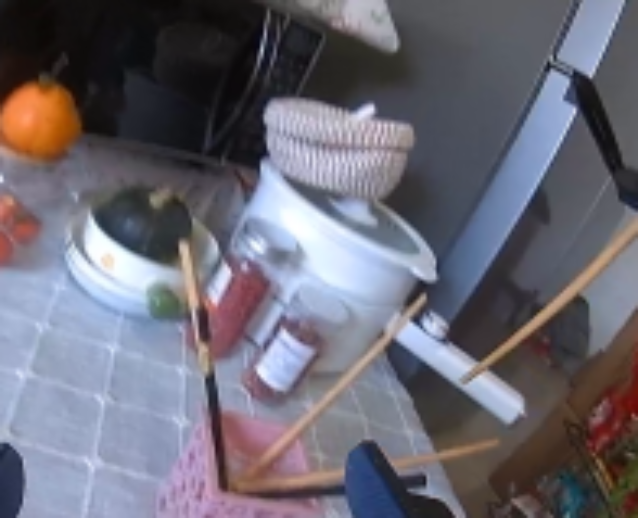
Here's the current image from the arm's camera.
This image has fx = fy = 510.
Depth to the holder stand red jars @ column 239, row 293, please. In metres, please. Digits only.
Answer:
0.500
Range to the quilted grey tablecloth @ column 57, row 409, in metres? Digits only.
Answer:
0.353
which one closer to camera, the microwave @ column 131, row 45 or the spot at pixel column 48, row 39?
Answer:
spot at pixel column 48, row 39
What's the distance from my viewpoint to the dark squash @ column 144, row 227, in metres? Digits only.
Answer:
0.504
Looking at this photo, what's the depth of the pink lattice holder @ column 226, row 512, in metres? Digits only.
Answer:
0.268
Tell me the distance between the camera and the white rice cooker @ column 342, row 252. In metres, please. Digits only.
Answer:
0.523
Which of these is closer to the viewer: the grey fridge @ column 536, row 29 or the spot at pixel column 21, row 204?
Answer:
spot at pixel column 21, row 204
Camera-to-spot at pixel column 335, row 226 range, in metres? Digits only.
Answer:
0.515
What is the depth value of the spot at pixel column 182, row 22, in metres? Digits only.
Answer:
0.560
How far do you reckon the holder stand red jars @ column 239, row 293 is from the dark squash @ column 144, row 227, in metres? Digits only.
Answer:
0.121
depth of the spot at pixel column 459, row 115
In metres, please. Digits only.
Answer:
0.770
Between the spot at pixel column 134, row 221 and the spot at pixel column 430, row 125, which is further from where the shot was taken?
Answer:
spot at pixel column 430, row 125
